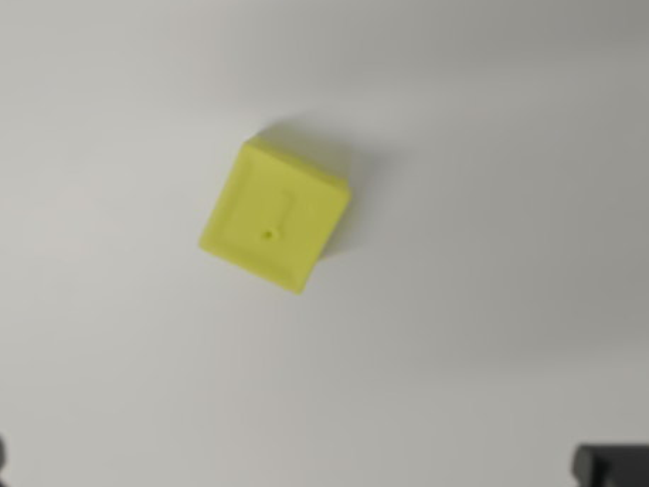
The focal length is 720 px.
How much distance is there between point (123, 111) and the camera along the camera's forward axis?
0.364m

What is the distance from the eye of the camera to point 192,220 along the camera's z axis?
0.377 metres

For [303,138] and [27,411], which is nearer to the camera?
[303,138]

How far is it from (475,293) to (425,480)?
114 mm

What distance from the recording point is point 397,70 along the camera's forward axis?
36.2cm

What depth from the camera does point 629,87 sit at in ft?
1.201

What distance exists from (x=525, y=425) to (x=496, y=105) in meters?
0.177

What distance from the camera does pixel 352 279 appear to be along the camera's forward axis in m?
0.385

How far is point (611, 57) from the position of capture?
1.191ft

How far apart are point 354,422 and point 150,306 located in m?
0.131

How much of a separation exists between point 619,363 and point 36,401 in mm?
324

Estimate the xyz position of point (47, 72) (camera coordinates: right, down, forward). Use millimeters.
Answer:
(-139, -86, 360)

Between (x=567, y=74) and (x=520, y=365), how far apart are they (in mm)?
155

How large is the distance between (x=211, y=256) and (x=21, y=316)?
11.0 centimetres

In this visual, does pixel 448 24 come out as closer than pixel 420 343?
Yes

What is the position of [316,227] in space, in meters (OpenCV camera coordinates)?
(-0.004, -0.007, 0.327)

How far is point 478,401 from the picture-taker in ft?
1.317

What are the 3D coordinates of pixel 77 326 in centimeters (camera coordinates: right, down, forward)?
(-13.6, 4.6, 38.8)

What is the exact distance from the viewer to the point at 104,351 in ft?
1.285

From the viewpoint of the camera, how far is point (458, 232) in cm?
38.1
